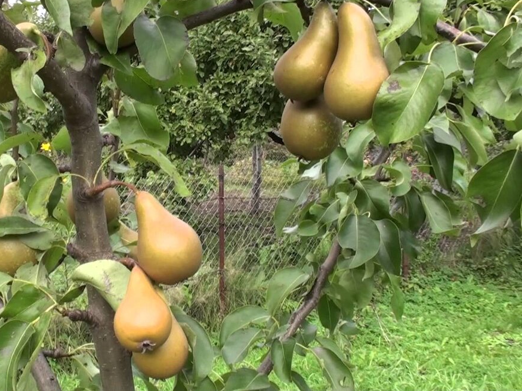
Of the spot at pixel x=364, y=240 and the ripe pear at x=354, y=66, the more distant from the viewpoint is the spot at pixel x=364, y=240.
The cluster of pears at x=328, y=78 and the tree branch at x=306, y=302 sit about 19.2 inches from each other.
The tree branch at x=306, y=302 lies at roughly 47.7 inches from the camera.
The cluster of pears at x=328, y=78 is at a depth of 31.8 inches.
The spot at pixel x=315, y=64 has a depth from the camera of 32.5 inches.
In camera coordinates, the spot at pixel x=35, y=46 has a depth of 31.0 inches.
Seen from the camera, the spot at pixel x=391, y=124 lies at a depth of 29.7 inches.
